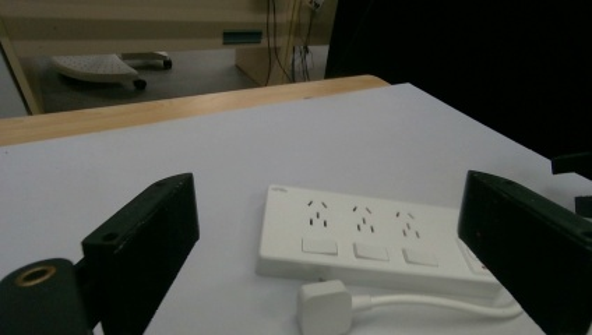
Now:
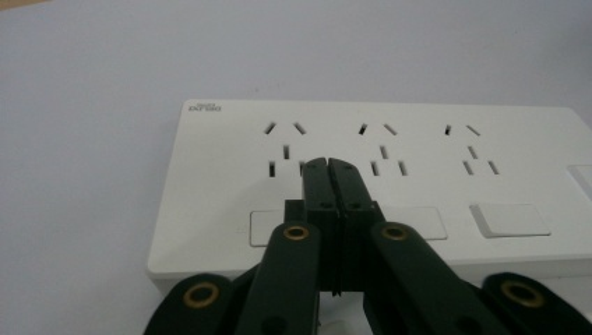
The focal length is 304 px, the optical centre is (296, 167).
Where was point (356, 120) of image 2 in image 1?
[352, 204]
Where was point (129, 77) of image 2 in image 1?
[230, 167]
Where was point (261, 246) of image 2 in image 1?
[307, 252]
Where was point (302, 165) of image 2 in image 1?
[325, 221]
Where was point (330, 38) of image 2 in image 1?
[341, 155]
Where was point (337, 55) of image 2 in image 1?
[344, 166]
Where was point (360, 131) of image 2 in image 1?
[353, 210]
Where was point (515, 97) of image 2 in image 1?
[446, 202]
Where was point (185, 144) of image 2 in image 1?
[271, 205]
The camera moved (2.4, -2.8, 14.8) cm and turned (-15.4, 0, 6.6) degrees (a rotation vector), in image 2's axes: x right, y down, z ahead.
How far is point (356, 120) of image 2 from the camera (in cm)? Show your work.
Same point in image 1: (352, 204)
Lens distortion: small
With the camera's turn undone = (352, 204) rotated by (15.4, 0, -6.6) degrees = (352, 115)
Parallax in y = 115 - 120 = -5 px, too small to triangulate
Estimated depth ≈ 14.7 cm
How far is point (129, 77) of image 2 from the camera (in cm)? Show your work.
Same point in image 1: (230, 167)
Lens distortion: small
With the camera's turn undone = (230, 167) rotated by (15.4, 0, -6.6) degrees = (223, 91)
Parallax in x = 223 - 129 = 94 px
Pixels from centre = 223 - 296 = -73 px
Depth = (focal length × move right - pixels from centre × move ahead) / parallax = (304 × 2.4 - (-73) × 14.8) / 94 = (729.6 - (-1080.4)) / 94 = 1810 / 94 = 19.3 cm
